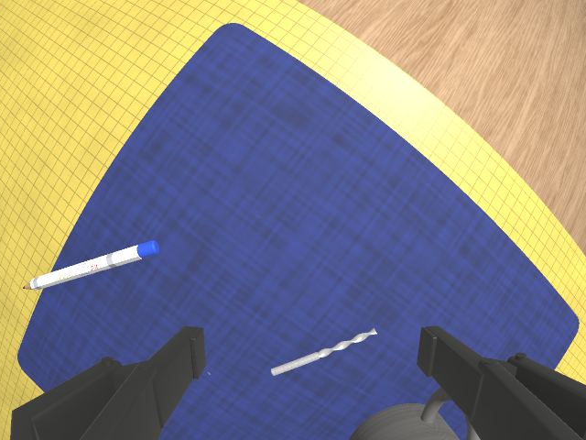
- sensor-to-pencil near (94, 265) distance: 0.18 m
- the surface at (493, 30) depth from viewpoint: 0.85 m
- measured depth of the surface at (16, 234): 0.19 m
